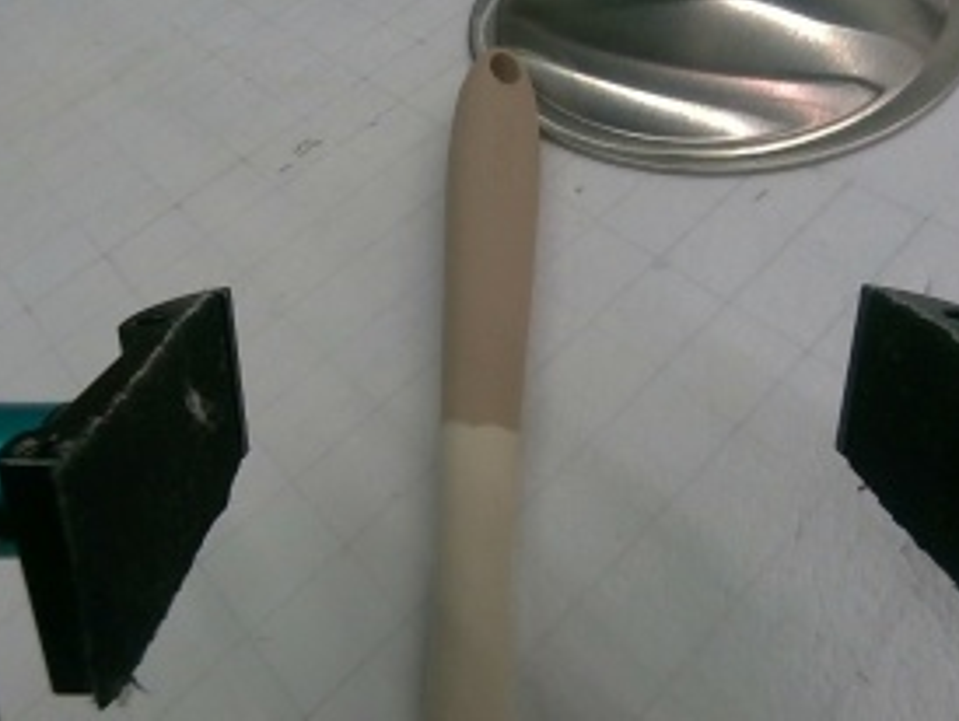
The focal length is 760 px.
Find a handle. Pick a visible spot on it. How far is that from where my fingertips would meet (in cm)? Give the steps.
Where the fingertips would meet: at (521, 344), depth: about 11.2 cm
Handle: at (491, 285), depth: about 17.0 cm
Ahead = object depth - fingertip depth = 17.0 - 11.2 = 5.8 cm
Right of the fingertips: about -0.2 cm
Down from the fingertips: about -1.0 cm
Straight-line distance = sqrt(ahead^2 + right^2 + down^2) = sqrt(5.8^2 + (-0.2)^2 + (-1.0)^2) = 5.9 cm
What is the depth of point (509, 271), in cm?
17.2
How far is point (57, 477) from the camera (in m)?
0.06
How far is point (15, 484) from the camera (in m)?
0.06
